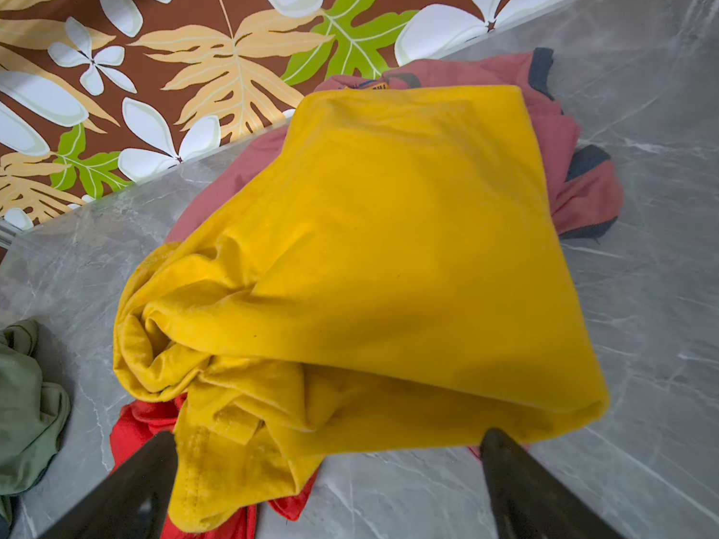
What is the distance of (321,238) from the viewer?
0.582 feet

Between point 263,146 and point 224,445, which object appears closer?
point 224,445

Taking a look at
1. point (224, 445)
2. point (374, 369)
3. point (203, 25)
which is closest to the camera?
point (374, 369)

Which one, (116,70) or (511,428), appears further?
(116,70)

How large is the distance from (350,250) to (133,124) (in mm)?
510

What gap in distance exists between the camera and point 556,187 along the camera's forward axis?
22.4 centimetres

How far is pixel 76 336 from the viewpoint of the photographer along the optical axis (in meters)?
0.41

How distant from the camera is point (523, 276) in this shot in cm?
15.6

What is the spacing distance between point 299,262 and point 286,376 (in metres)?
0.06

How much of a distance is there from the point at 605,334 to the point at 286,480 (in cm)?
21.9

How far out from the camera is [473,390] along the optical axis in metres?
0.14

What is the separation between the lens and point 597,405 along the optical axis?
0.13 m

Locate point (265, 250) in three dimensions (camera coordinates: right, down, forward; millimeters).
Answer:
(-62, -12, 205)

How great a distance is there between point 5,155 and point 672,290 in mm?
877

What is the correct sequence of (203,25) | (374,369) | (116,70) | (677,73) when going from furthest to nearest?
1. (116,70)
2. (203,25)
3. (677,73)
4. (374,369)

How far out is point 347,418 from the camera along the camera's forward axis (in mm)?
147

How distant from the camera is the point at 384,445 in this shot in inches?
5.65

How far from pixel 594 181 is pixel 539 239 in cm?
12.3

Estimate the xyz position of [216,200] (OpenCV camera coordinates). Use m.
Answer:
(-0.179, -0.080, 0.381)

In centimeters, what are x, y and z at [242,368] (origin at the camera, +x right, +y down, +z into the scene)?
(-6.1, 4.8, 16.2)

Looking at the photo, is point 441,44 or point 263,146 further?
point 441,44

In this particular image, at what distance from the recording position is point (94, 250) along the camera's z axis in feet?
1.58

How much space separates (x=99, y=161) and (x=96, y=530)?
657mm
